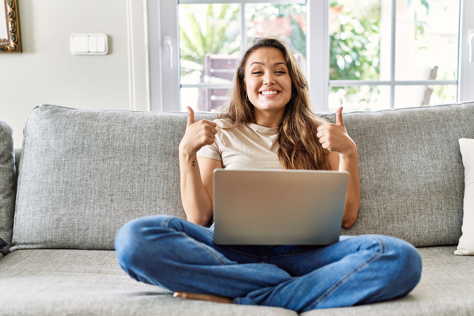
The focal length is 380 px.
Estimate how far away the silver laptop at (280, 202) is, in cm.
83.7
